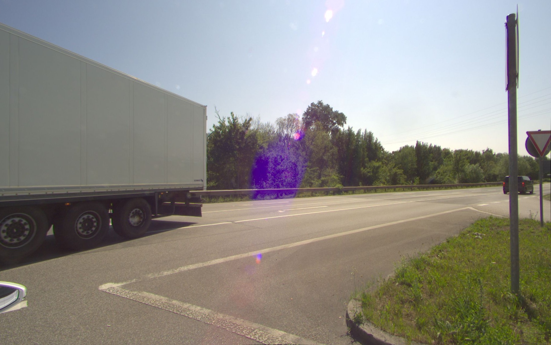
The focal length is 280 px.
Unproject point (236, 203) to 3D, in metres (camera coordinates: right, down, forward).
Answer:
(-2.48, 1.55, 17.65)

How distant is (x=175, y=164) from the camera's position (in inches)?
339

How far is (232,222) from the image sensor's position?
10285 mm

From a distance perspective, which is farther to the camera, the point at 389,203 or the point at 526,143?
the point at 389,203

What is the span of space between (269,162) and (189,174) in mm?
15876

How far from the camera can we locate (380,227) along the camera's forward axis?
8.92 meters

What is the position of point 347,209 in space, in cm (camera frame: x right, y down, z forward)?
(373, 157, 1462)

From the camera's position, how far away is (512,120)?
3125mm

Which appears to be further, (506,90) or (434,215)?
(434,215)

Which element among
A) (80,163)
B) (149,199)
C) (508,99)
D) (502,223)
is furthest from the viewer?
(502,223)

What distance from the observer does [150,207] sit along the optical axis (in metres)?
7.81

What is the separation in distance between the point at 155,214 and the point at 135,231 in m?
0.80

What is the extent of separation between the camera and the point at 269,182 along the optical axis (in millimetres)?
26664

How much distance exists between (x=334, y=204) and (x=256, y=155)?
9358 millimetres

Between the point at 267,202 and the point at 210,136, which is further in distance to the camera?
the point at 267,202

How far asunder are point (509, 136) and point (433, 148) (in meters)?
83.4

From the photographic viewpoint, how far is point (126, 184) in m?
7.02

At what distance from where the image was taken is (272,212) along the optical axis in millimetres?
13005

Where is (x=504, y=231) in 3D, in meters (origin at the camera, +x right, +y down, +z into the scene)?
(6.30, 1.41, 7.76)

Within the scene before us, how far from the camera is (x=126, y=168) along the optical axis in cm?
702

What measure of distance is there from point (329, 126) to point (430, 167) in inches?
1020

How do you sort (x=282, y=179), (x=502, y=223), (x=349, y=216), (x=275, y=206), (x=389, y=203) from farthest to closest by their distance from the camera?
(x=282, y=179) > (x=389, y=203) > (x=275, y=206) > (x=349, y=216) > (x=502, y=223)

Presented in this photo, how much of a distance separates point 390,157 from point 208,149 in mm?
67874
